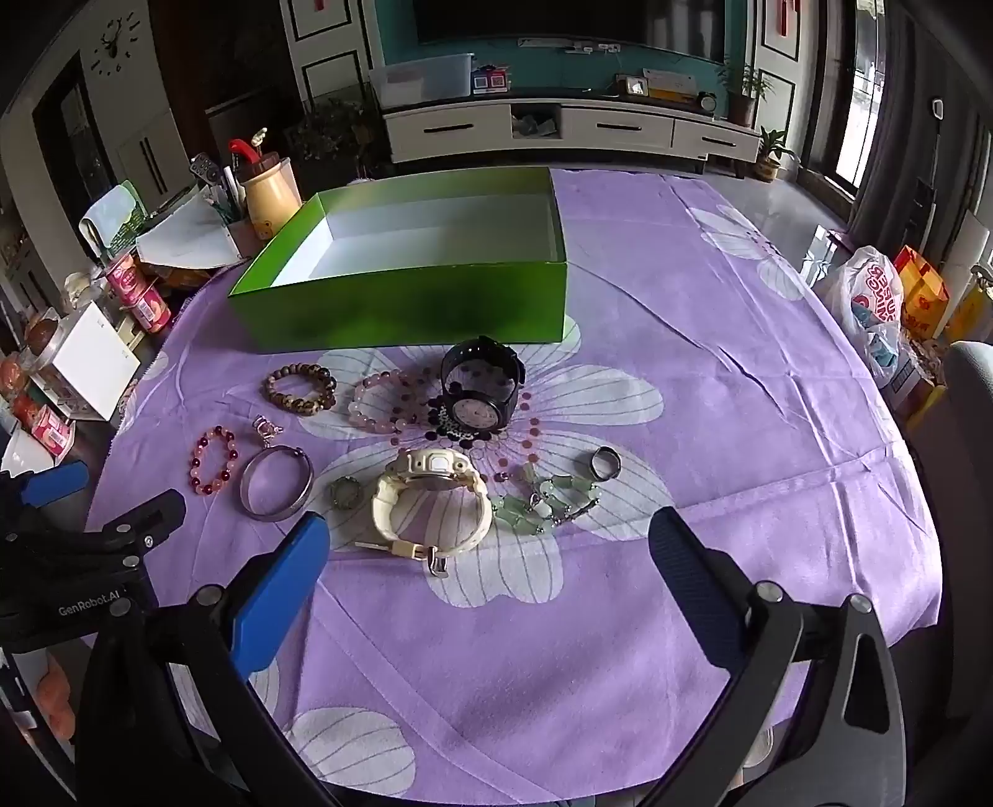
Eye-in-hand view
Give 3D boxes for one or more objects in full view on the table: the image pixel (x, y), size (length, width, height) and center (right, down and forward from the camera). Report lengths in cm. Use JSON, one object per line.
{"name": "black wristwatch", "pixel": [472, 411], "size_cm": [7.3, 5.7, 2.9], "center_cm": [-1.2, -1.7, 25.5]}

